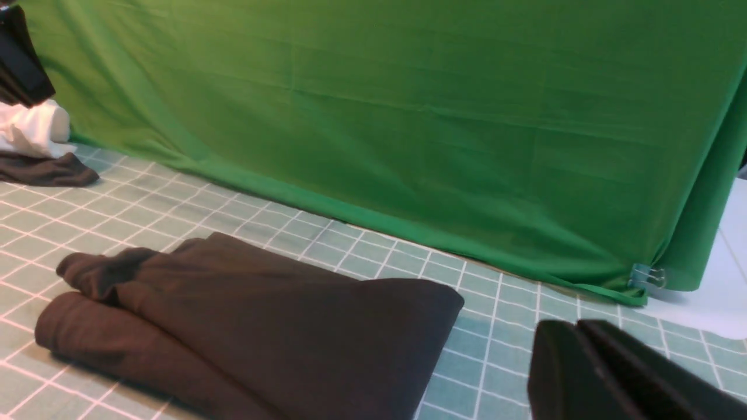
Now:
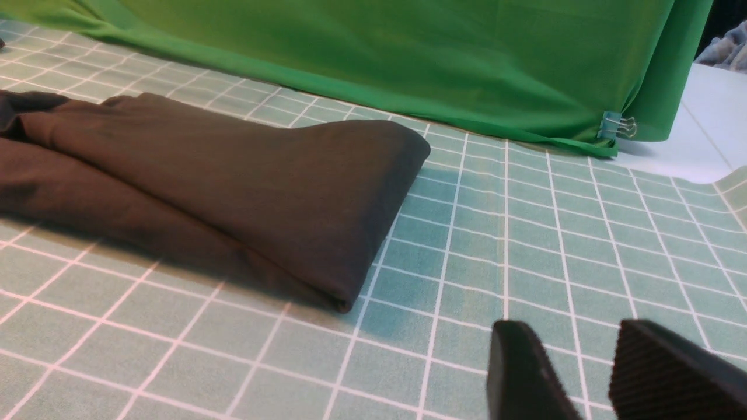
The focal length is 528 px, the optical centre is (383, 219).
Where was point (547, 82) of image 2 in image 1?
[578, 231]
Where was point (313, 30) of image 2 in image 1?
[363, 174]
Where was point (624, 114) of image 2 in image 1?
[654, 266]
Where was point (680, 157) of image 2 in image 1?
[711, 306]
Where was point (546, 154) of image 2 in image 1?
[577, 300]
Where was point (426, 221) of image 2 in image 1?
[457, 383]
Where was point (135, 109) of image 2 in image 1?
[205, 254]
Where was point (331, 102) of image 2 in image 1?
[376, 236]
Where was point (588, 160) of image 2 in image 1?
[618, 308]
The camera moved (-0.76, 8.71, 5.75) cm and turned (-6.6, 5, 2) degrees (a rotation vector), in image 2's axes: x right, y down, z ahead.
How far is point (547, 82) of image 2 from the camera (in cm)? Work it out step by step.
Same point in image 1: (578, 231)
Lens distortion: small
Corrected for the turn = (578, 231) rotated by (6.6, -5, -2) degrees = (527, 165)
Shift in y = 165 - 82 = 83 px
Pixels from centre = 165 - 219 = -54 px
Depth = (focal length · move down - pixels from centre · move ahead) / shift = (528 · 8.71 - (-54) · 5.75) / 83 = (4598.88 - (-310.5)) / 83 = 4909.38 / 83 = 59.1 cm
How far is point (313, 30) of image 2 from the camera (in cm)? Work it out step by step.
Same point in image 1: (363, 174)
Lens distortion: small
Corrected for the turn = (363, 174) rotated by (6.6, -5, -2) degrees = (313, 113)
Shift in y = 113 - 30 = 83 px
Pixels from centre = 113 - 219 = -106 px
Depth = (focal length · move down - pixels from centre · move ahead) / shift = (528 · 8.71 - (-106) · 5.75) / 83 = (4598.88 - (-609.5)) / 83 = 5208.38 / 83 = 62.8 cm
